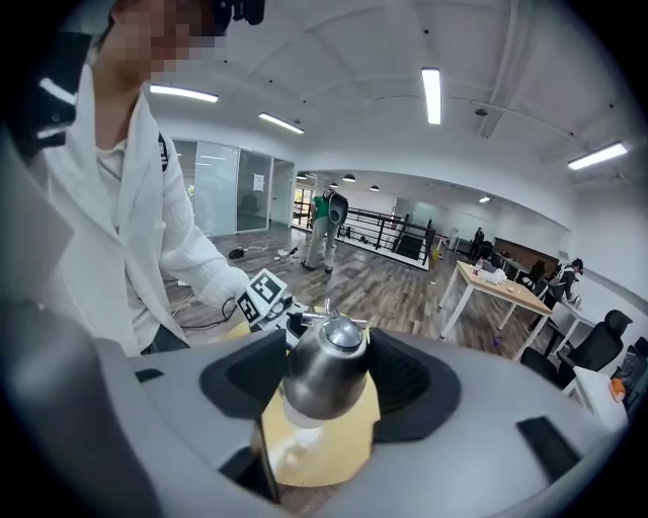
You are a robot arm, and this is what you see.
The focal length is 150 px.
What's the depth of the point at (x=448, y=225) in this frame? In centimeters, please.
477.3cm.
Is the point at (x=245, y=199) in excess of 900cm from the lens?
No.
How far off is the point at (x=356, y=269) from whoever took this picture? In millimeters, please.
2878mm.
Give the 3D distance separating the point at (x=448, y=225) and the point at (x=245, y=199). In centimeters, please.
699.5cm.
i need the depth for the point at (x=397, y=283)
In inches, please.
99.9in.
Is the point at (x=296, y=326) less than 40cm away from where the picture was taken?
Yes.
